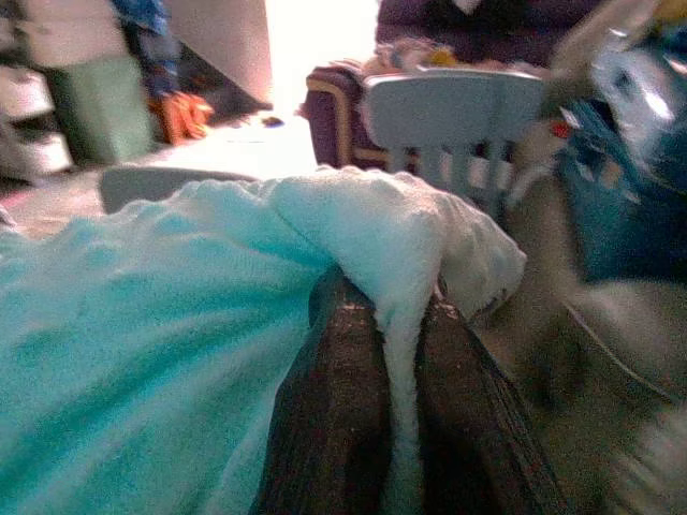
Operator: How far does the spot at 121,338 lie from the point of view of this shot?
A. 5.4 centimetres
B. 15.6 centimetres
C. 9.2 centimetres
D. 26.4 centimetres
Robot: C
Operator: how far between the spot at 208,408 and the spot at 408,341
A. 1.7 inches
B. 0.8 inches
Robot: A
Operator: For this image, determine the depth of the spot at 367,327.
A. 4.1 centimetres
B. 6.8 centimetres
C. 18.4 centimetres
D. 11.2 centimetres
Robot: B
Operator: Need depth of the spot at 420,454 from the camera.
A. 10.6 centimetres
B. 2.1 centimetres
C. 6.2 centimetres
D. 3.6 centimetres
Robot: C
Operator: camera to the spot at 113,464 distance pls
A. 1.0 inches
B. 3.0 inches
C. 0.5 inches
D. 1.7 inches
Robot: B
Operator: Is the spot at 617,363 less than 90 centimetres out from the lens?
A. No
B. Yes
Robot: B
